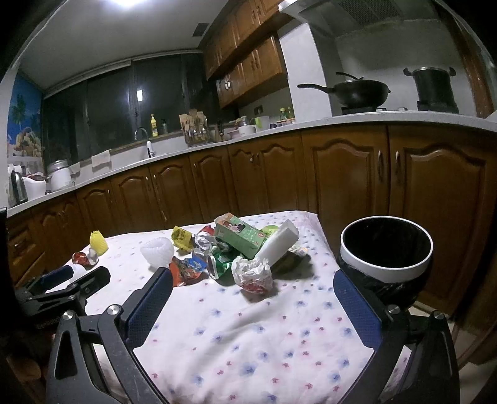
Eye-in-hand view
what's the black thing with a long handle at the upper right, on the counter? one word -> pan
Distance of the crumpled wrapper @ (x=253, y=275) from the lens, in inches? -> Roughly 10.1 in
Length of the green carton @ (x=241, y=238) (longest side), in inches? -> Roughly 3.7 in
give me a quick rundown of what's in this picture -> Two robot grippers reach toward a cloth-covered table with a pile of trash and a bin on it, in a kitchen with wooden cabinets.
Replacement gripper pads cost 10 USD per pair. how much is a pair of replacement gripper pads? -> A pair costs 10 USD.
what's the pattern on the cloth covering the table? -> small scattered coloured prints on white
Need depth of the object @ (x=278, y=245) from the camera. Answer in inches. -> Roughly 11.6 in
What width must the gripper clear to close on the green carton @ (x=241, y=238), in inches? -> Roughly 2.0 in
